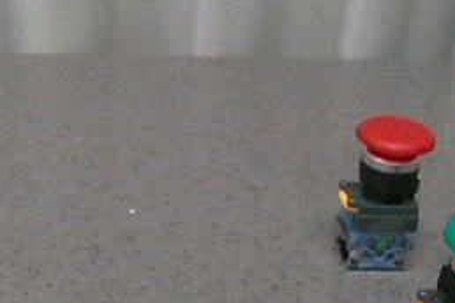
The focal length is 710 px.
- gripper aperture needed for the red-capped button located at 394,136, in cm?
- 3.6 cm.
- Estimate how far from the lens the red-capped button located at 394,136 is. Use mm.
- 342 mm.
